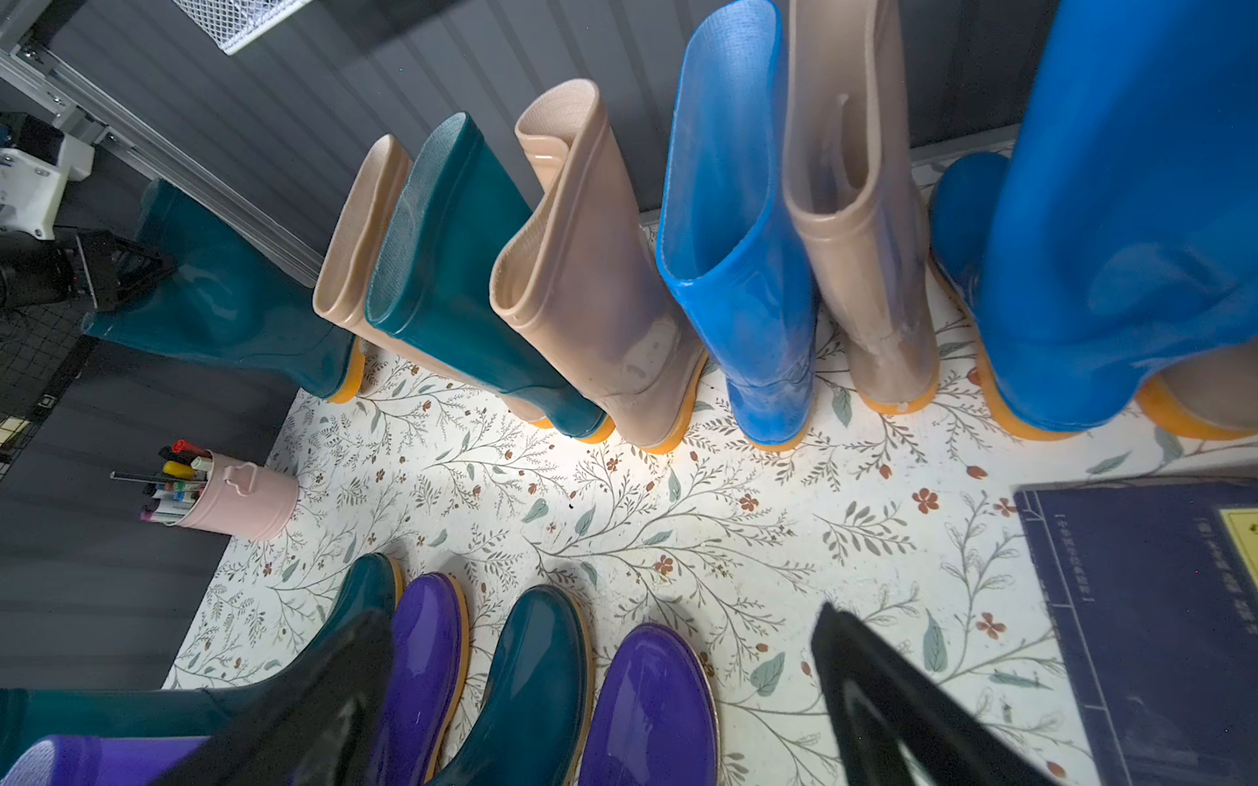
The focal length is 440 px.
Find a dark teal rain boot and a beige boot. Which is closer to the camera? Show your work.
Dark teal rain boot: at (229, 312), depth ≈ 50.5 cm
Beige boot: at (578, 290), depth ≈ 24.4 cm
Depths: 24.4 < 50.5
Closer to the camera: beige boot
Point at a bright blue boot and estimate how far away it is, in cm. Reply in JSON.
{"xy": [1098, 238], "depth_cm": 22.0}
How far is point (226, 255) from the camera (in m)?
0.510
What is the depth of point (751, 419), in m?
0.347
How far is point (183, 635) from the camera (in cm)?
67.2
